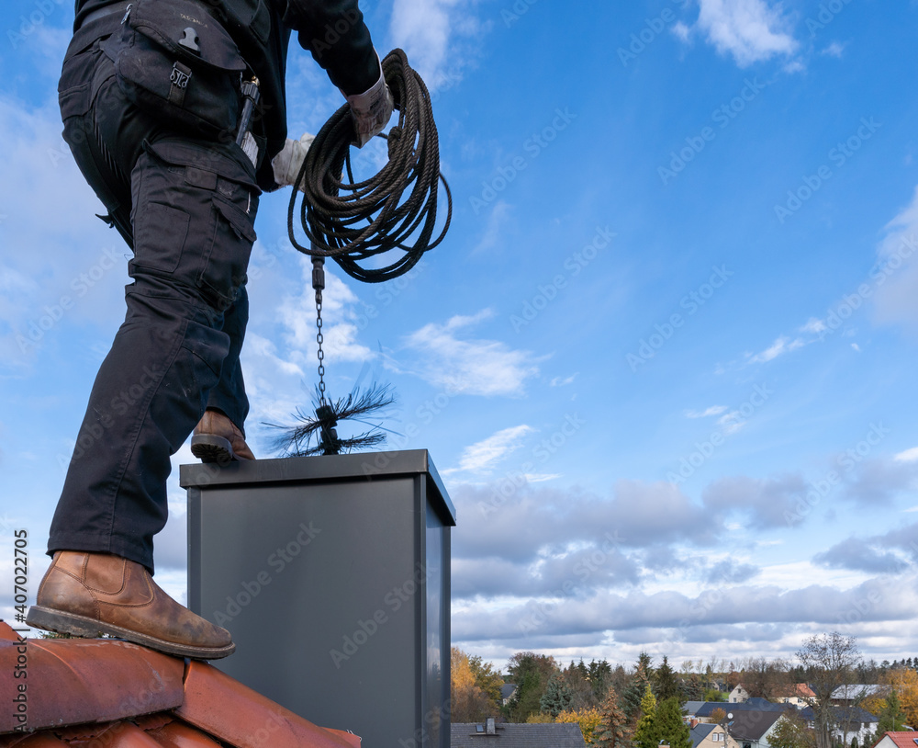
Between the surface at 221,190 and the boot sole located at 117,631, the one more in the foreground is the boot sole located at 117,631.
As the crow flies, the boot sole located at 117,631 to the black work trousers located at 162,308 is 0.49 m.
The brown leather boot located at 121,607 appears at a camera distance of 1.48 m.
From where the picture was taken, the black work trousers is about 1.63 m away.
From where the picture was taken, the surface at 155,234 is about 1.67 m away.
The segment joining the surface at 221,190 and the surface at 119,598 has a length of 0.67 m.
